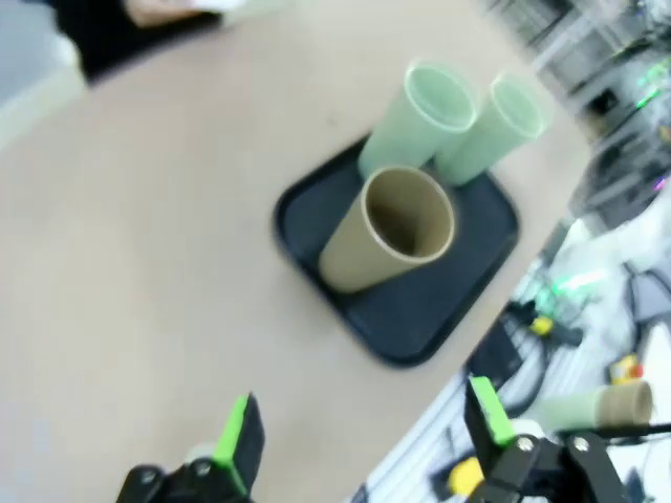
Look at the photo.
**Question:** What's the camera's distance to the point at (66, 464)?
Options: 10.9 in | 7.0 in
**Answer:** 10.9 in

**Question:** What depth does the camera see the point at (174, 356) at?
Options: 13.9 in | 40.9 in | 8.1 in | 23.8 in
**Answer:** 13.9 in

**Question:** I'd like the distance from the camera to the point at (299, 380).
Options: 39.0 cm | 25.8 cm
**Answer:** 39.0 cm

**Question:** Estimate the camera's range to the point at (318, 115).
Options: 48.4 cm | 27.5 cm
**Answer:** 48.4 cm

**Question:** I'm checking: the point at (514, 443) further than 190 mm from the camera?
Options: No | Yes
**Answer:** No

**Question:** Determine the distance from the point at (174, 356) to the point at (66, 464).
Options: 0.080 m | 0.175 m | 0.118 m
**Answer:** 0.175 m

